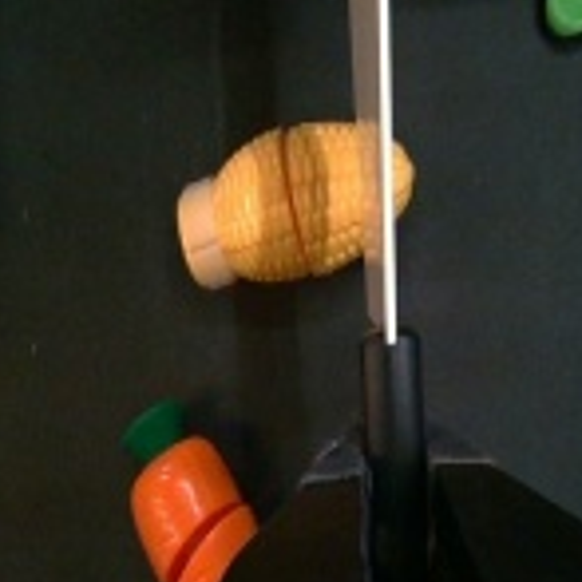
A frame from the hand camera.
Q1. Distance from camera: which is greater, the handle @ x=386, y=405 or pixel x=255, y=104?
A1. Pixel x=255, y=104, by depth.

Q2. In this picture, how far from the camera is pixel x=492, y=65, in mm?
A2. Approximately 226mm.

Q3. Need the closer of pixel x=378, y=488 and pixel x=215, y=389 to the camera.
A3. Going with pixel x=378, y=488.

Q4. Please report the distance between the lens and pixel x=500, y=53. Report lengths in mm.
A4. Around 226mm.

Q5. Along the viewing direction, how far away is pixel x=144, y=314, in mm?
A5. It's about 235mm away.

